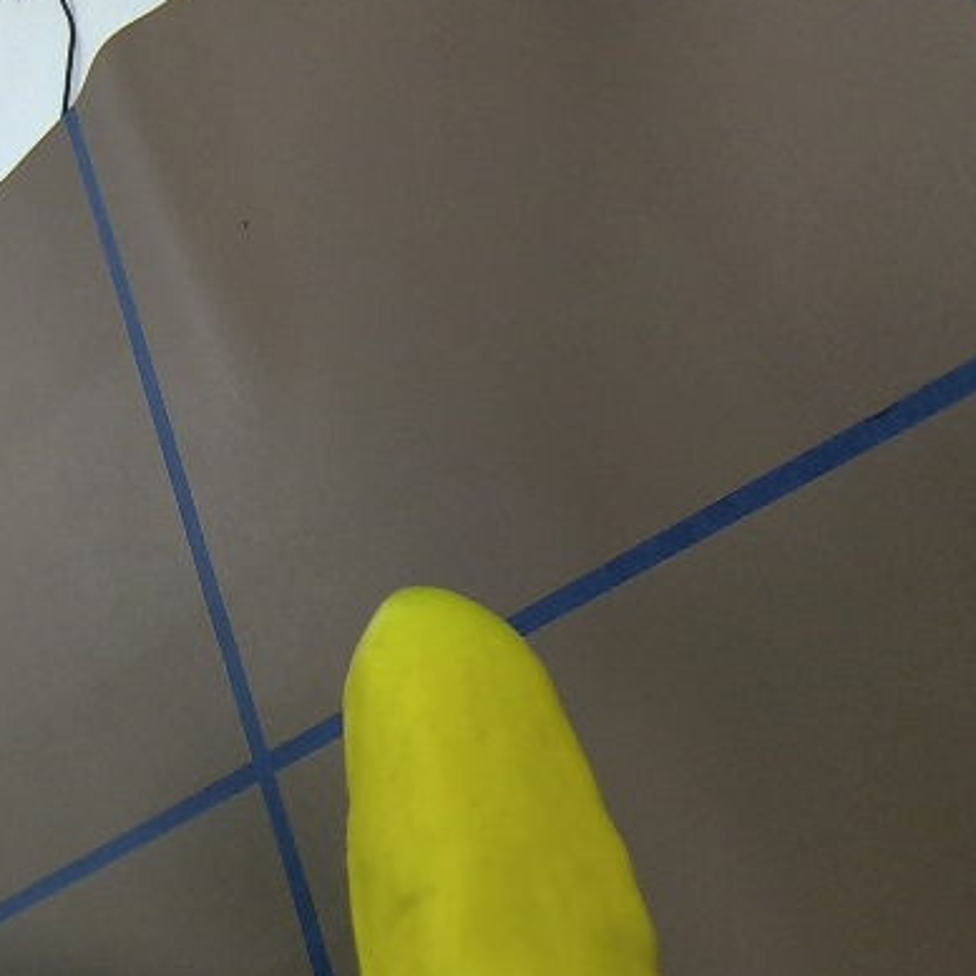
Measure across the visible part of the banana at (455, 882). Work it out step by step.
Actual size ≈ 4.0 cm
Endpoints: (351, 897), (627, 858)
Apparent size = sqrt((627 - 351)^2 + (897 - 858)^2) = 279 px
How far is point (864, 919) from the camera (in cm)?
37.6
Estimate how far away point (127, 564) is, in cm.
60.1
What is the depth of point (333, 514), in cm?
52.3
